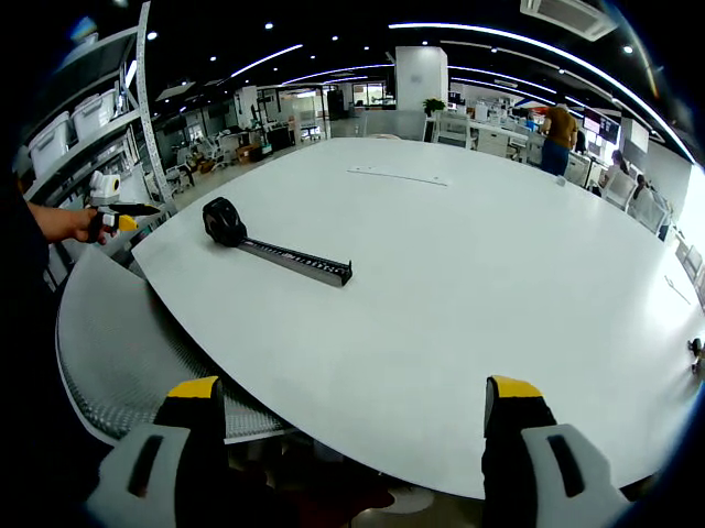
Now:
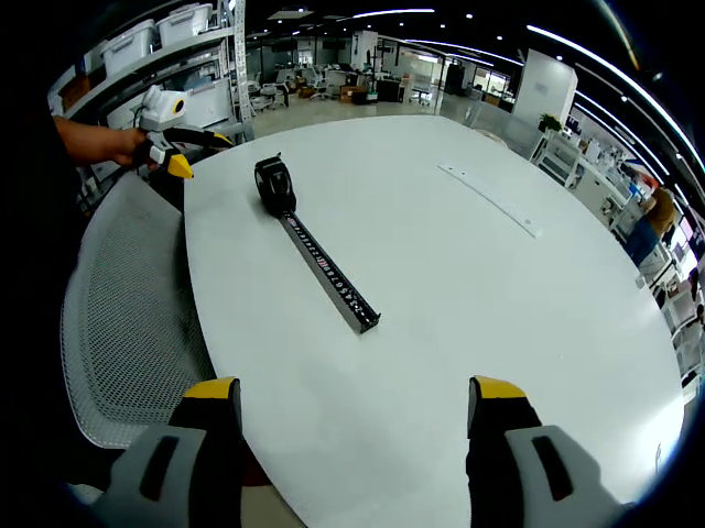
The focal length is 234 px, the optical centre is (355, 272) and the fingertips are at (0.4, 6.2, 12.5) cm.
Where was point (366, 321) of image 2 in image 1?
[342, 273]
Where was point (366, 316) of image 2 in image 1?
[340, 270]
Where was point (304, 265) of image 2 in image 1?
[272, 265]
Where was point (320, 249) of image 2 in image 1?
[280, 249]
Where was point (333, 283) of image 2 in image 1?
[303, 264]
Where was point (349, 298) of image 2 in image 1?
[321, 266]
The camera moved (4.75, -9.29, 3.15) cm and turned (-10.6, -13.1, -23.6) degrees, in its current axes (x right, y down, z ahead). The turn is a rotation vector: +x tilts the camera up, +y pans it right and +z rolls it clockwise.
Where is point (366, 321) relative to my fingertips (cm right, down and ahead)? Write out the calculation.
Match in image 1: (342, 273)
Lens distortion: small
Without the rotation = (342, 273) rotated by (10.6, 13.1, 23.6) degrees = (405, 236)
Parallax in y = 236 - 321 = -85 px
Pixels from centre = 236 - 272 = -36 px
Depth = (focal length × move down - pixels from centre × move ahead) / parallax = (234 × (-9.29) - (-36) × 3.15) / (-85) = (-2173.86 - (-113.4)) / (-85) = -2060.46 / (-85) = 24.2 cm
Right of the camera = (x - centre x) × depth / focal length = (366 - 355) × 24.2 / 234 = 1.1 cm
Down from the camera = (y - centre y) × depth / focal length = (321 - 272) × 24.2 / 234 = 5.1 cm
Offset = (right, down, depth) - fingertips = (1.1, 5.1, 24.2) - (0.4, 6.2, 12.5) = (0.7, -1.1, 11.7) cm
Between the fingers? no
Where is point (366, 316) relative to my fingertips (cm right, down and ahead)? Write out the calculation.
Match in image 1: (340, 270)
Lens distortion: small
Without the rotation = (340, 270) rotated by (10.6, 13.1, 23.6) degrees = (404, 232)
Parallax in y = 232 - 316 = -84 px
Pixels from centre = 232 - 272 = -40 px
Depth = (focal length × move down - pixels from centre × move ahead) / parallax = (234 × (-9.29) - (-40) × 3.15) / (-84) = (-2173.86 - (-126)) / (-84) = -2047.86 / (-84) = 24.4 cm
Right of the camera = (x - centre x) × depth / focal length = (366 - 355) × 24.4 / 234 = 1.1 cm
Down from the camera = (y - centre y) × depth / focal length = (316 - 272) × 24.4 / 234 = 4.6 cm
Offset = (right, down, depth) - fingertips = (1.1, 4.6, 24.4) - (0.4, 6.2, 12.5) = (0.7, -1.6, 11.9) cm
Between the fingers? no
